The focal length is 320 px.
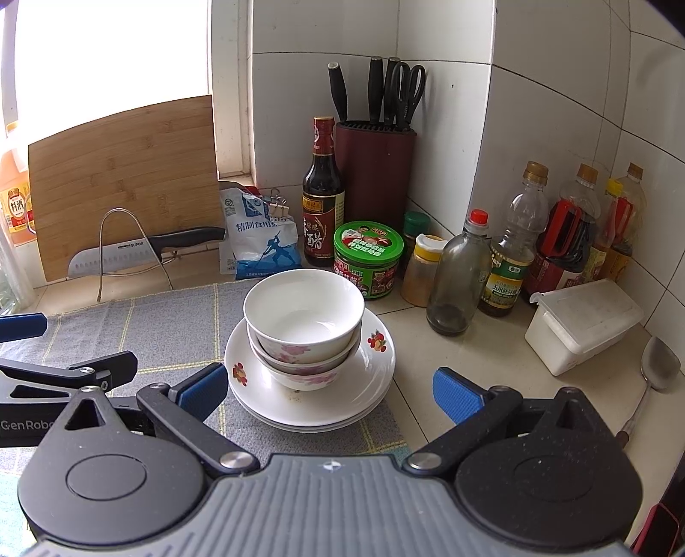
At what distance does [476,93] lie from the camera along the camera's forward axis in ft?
1.022

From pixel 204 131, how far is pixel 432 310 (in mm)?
444

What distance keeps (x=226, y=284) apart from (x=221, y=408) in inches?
8.97

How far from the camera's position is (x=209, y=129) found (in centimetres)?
43.9

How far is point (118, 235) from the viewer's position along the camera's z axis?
430mm

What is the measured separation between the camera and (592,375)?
0.348 m

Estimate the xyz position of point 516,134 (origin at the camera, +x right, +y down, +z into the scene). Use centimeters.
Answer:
(24.2, -20.5, 32.7)

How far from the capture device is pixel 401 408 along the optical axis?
33.1 centimetres

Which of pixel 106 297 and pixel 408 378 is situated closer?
pixel 408 378

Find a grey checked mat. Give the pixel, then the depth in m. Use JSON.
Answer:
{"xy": [171, 334], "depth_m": 0.401}

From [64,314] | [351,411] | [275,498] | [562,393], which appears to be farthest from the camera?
[64,314]

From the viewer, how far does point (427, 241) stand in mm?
427

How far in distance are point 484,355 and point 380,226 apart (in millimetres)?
250

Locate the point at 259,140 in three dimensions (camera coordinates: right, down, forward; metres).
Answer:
(-0.122, -0.261, 0.494)

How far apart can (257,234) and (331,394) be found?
29.1cm

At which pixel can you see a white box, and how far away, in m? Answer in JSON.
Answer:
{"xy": [582, 330], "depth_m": 0.318}

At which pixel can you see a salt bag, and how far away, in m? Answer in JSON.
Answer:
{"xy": [256, 239], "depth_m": 0.493}

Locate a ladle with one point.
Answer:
[655,377]

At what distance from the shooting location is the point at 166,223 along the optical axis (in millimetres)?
460

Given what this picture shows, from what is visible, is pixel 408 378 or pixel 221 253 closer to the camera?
pixel 408 378

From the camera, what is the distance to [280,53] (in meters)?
0.407
